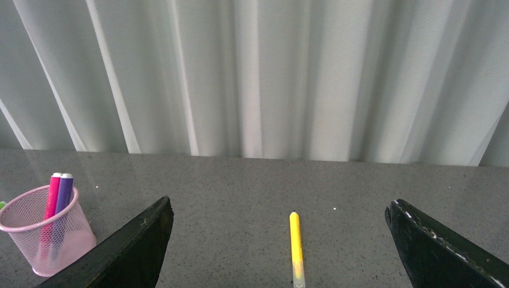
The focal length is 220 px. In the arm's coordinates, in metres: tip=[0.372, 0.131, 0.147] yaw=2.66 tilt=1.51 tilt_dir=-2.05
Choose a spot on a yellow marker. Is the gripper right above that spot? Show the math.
Yellow marker: at (298, 260)
Going straight down, the gripper lands: below the picture
Error right in the picture ~ 0.052 m
Error up in the picture ~ 0.101 m
Picture right, in the arm's axes = (cos(yaw), sin(yaw)) = (cos(2.66), sin(2.66)) = (-0.886, 0.463)
Picture up, in the arm's axes = (-sin(yaw), cos(yaw)) = (-0.463, -0.886)
Move = error right * picture right + error up * picture up = 0.052 * (-0.886, 0.463) + 0.101 * (-0.463, -0.886) = (-0.093, -0.065) m
New position = tip + move = (0.372, 0.131) + (-0.093, -0.065) = (0.279, 0.066) m
Length of the move = sqrt((-0.093)**2 + (-0.065)**2) = 0.113 m
Lined up (within 0.02 m)? 0.113 >= 0.02, so no
